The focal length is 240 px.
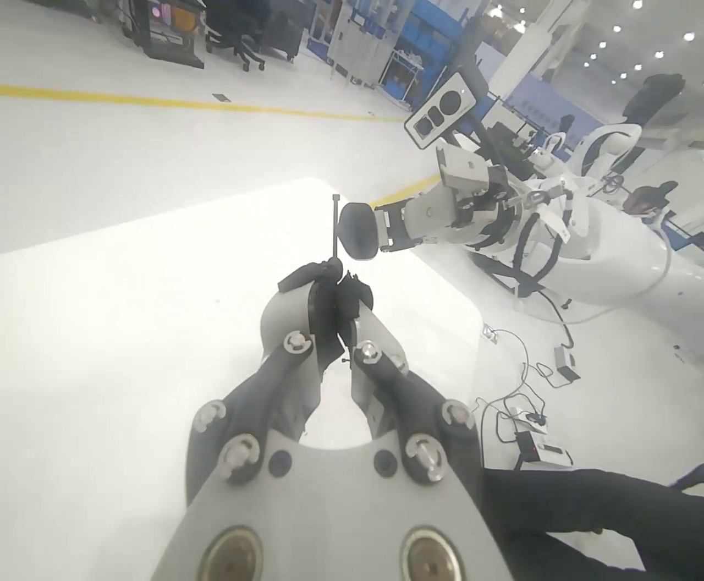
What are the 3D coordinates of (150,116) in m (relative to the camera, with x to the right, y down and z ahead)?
(-1.230, -1.123, 1.608)

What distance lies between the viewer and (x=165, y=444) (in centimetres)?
24.4

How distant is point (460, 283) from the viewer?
2064 millimetres

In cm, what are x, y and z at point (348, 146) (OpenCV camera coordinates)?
(12.0, -164.4, 283.3)

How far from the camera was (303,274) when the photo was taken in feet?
0.42

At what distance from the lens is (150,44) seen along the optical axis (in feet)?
6.52

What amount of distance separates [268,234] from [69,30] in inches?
111.76

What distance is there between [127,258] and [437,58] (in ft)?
22.45

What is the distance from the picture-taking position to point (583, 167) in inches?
69.29

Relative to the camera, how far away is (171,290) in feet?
1.11

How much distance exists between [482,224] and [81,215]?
144.9 cm

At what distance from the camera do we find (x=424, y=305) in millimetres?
559

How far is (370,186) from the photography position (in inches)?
96.65

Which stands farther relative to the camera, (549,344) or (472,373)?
(549,344)

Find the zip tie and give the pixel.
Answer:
(334, 231)

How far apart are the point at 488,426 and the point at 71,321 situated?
163.6 cm

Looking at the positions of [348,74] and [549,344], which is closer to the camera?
[549,344]

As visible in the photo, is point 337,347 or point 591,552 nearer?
point 337,347
